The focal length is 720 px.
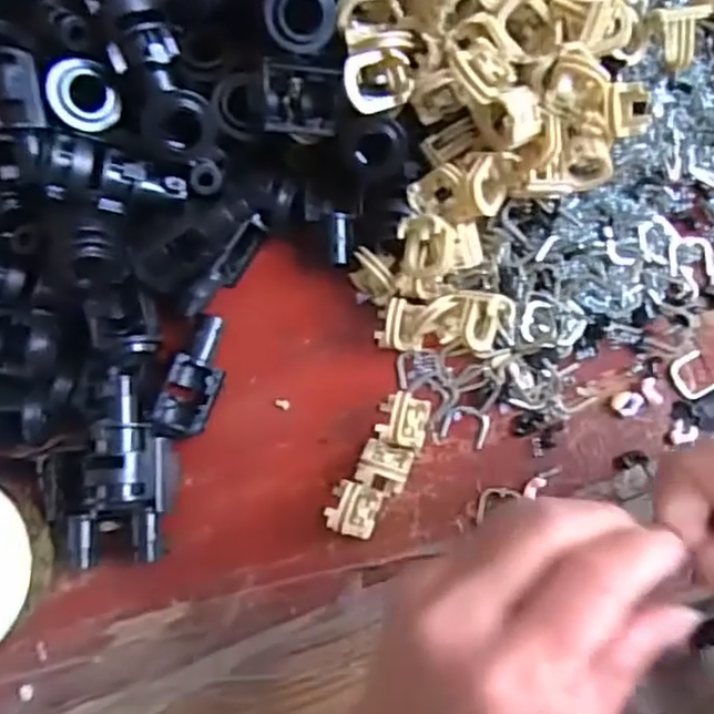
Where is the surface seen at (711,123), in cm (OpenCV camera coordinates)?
(15.2, -10.0, 29.8)

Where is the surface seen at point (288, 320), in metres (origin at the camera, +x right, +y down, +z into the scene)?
(-0.030, -0.016, 0.333)

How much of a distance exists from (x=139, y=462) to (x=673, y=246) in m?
0.241

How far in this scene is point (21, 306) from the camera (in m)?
0.313

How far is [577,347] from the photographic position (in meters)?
0.307

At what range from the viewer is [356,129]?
0.944 ft

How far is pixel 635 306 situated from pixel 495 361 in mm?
65

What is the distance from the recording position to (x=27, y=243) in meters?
0.299

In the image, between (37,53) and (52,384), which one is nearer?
(37,53)

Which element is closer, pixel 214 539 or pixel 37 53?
pixel 37 53

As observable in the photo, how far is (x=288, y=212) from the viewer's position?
12.50 inches

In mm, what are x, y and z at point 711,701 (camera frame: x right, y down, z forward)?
(156, 152, 308)

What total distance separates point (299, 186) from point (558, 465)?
16.3cm

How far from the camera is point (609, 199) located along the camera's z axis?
0.298 meters

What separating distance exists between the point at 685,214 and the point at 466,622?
0.215 m

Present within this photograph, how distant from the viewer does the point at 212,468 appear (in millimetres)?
325

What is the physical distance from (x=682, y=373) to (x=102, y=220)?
0.246 metres

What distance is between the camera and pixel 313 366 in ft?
1.077

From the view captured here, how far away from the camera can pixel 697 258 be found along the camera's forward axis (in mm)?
302

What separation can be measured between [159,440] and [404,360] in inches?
4.28
